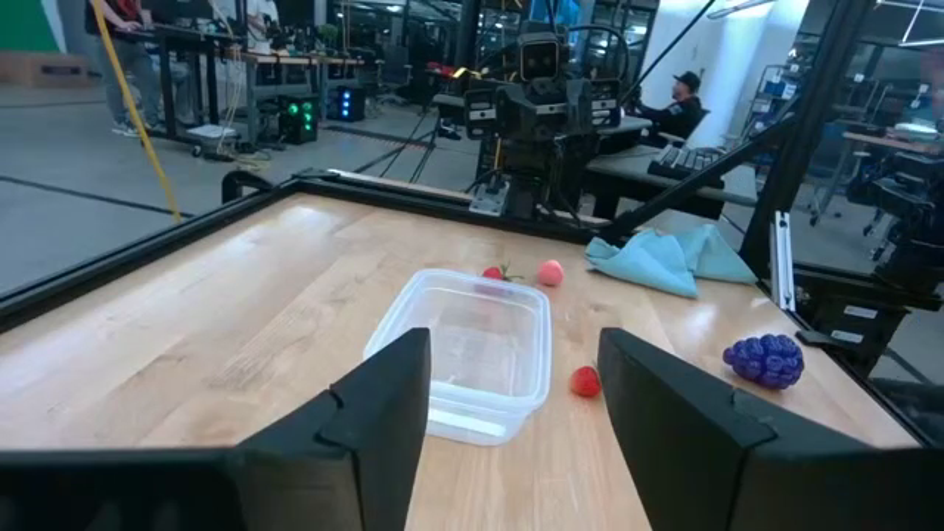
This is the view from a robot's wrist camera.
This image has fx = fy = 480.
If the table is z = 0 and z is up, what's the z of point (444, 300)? about 2.4cm
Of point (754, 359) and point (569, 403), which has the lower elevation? point (569, 403)
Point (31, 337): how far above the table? about 0.0cm
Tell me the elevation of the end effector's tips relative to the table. about 17.8cm
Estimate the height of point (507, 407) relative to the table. about 4.7cm
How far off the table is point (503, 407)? about 4.6cm
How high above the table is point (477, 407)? about 4.3cm
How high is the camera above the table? about 23.9cm
